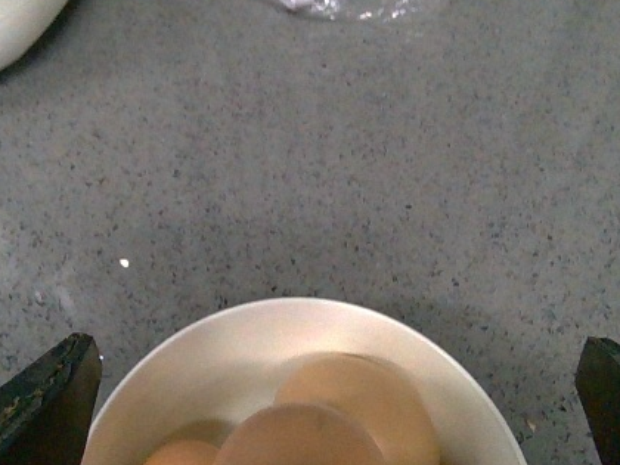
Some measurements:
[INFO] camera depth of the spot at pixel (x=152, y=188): 27 cm
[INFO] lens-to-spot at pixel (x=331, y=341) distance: 18 cm
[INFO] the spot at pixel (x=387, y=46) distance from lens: 34 cm
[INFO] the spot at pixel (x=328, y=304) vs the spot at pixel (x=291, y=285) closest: the spot at pixel (x=328, y=304)
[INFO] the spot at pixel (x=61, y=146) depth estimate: 28 cm
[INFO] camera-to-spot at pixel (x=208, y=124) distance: 29 cm
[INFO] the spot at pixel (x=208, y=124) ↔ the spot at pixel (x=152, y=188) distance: 5 cm
